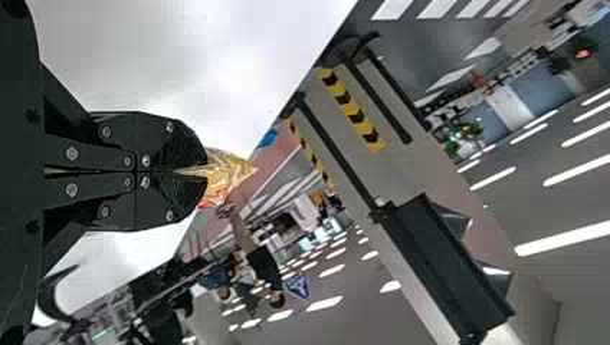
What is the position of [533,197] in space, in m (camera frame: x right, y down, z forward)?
(3.826, 0.448, 5.193)

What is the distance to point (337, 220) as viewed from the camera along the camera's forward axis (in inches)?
549.51

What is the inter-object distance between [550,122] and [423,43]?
9.780 metres

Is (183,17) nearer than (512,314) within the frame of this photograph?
Yes

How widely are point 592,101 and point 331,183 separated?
432.91 inches

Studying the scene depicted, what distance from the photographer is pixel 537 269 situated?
3195mm

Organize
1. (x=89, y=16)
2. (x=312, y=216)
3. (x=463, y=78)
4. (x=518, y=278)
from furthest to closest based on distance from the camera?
1. (x=312, y=216)
2. (x=463, y=78)
3. (x=518, y=278)
4. (x=89, y=16)

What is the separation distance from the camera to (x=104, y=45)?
28.1 centimetres

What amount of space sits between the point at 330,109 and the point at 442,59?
321.3 cm

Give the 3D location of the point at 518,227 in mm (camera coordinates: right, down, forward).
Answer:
(3081, 822, 4465)

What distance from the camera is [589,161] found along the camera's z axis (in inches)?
202.37

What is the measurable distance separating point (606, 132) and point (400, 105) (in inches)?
226.65

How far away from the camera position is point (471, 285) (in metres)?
1.510

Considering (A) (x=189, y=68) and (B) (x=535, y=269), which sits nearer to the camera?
(A) (x=189, y=68)

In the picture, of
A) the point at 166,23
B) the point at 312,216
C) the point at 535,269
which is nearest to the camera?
the point at 166,23

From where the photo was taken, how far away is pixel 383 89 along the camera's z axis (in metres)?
2.964

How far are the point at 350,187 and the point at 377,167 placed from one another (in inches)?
14.49

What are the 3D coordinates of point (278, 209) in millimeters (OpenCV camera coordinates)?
(-864, 1232, 10100)

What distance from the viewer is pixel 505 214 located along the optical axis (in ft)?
17.118

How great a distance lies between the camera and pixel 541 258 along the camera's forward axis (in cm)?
334.1

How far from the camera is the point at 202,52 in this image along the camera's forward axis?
0.365 meters

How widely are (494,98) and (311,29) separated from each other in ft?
49.681

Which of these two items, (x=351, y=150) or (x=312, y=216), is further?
(x=312, y=216)
